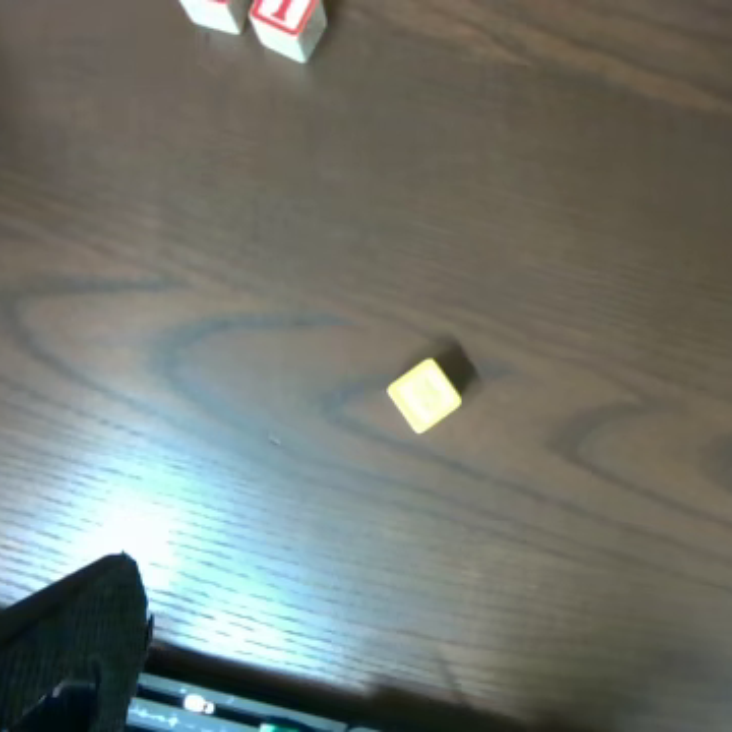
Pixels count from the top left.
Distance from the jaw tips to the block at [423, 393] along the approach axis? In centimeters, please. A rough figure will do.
Approximately 24 cm
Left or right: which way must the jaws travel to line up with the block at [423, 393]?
Left
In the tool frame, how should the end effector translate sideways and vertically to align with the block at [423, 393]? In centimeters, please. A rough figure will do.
Left by 2 cm, then down by 9 cm
